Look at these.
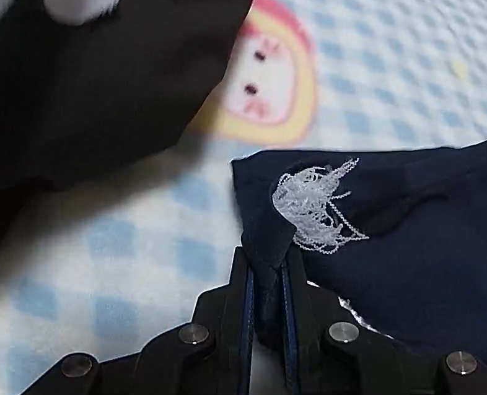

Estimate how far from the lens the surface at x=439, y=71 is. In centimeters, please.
Approximately 24.8 cm.
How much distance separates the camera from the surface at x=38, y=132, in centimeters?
Approximately 9.2 cm.
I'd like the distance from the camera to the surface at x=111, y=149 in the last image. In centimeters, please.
Approximately 11.6 cm.
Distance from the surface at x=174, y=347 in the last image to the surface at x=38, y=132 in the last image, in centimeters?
Approximately 6.6 cm.
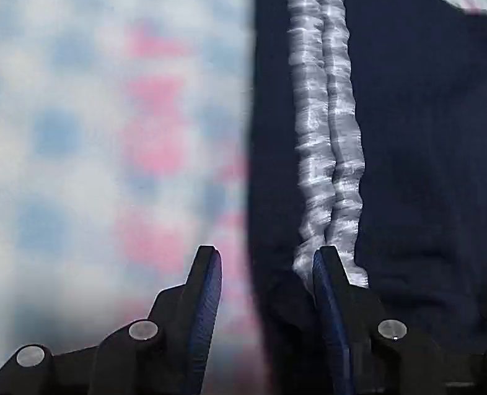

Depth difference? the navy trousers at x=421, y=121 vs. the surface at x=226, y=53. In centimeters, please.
Approximately 3.1 cm.
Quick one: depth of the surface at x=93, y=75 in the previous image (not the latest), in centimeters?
Approximately 10.2 cm.
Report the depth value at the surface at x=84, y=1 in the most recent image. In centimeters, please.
Approximately 12.5 cm.
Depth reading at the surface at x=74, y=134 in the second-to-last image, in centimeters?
Approximately 10.0 cm.
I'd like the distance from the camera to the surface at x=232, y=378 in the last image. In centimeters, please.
Approximately 11.4 cm.
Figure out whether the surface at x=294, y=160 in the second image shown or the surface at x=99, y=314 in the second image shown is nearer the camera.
The surface at x=99, y=314 in the second image shown.
